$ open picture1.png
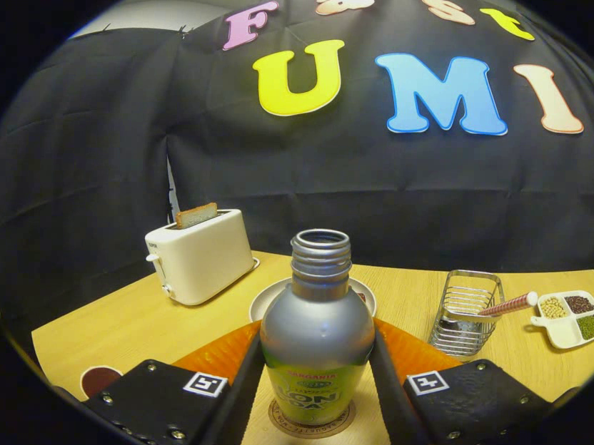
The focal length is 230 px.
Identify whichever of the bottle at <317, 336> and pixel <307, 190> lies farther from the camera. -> The farther one is pixel <307, 190>.
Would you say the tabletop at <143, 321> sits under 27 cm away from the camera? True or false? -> False
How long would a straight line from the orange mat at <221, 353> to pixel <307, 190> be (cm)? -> Roughly 58.3 cm.
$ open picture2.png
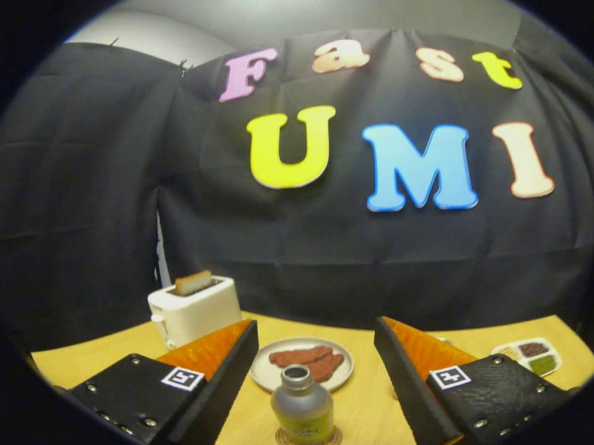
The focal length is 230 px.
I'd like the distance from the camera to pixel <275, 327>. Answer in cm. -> Around 54.2 cm.
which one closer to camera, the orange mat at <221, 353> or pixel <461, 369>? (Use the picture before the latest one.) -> I'd say pixel <461, 369>.
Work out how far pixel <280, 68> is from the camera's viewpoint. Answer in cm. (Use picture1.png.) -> Estimated at 58.6 cm.
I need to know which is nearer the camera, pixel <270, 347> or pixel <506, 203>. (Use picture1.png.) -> Pixel <270, 347>.
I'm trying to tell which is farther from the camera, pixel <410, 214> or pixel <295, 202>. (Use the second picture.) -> I think pixel <295, 202>.
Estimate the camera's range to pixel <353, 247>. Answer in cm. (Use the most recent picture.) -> Roughly 63.1 cm.
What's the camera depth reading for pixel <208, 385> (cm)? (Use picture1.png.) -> About 6.3 cm.
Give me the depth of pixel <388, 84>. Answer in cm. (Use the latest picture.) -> Maybe 59.8 cm.
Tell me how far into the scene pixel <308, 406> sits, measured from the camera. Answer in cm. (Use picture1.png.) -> About 10.5 cm.
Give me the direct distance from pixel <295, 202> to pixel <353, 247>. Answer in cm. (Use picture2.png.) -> Close to 23.4 cm.
